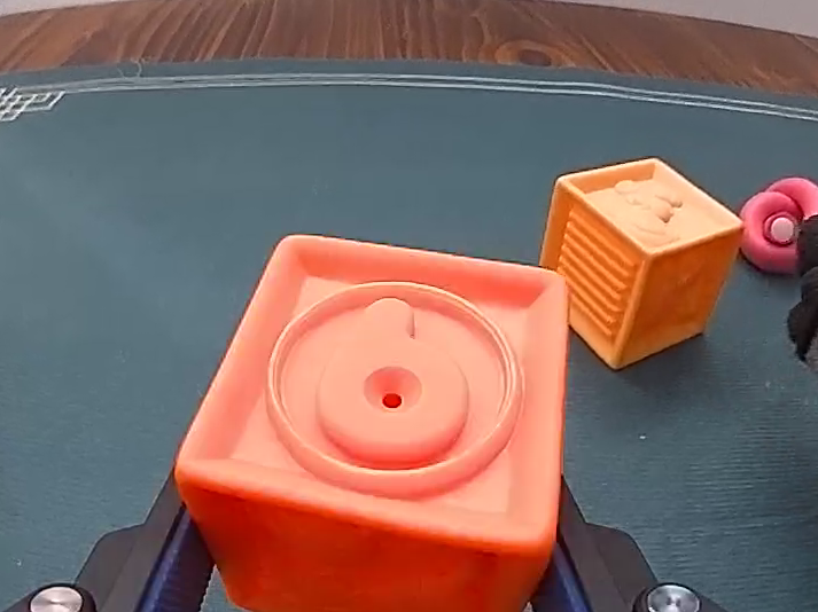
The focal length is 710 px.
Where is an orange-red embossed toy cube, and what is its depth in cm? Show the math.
Location: (369, 468)
Endpoints: (195, 419), (560, 470)
Size in pixels = sqrt((560 - 195)^2 + (470 - 419)^2) = 369 px
Actual size ≈ 5.1 cm
Distance from the camera = focal length * actual size / size in pixels = 710 * 5.1 / 369 = 9.8 cm
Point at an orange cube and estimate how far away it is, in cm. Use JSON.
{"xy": [644, 250], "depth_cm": 22.5}
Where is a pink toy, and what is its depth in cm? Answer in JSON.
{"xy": [771, 214], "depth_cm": 30.9}
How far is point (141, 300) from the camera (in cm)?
28.7
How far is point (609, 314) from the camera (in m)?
0.25
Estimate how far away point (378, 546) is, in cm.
8.9
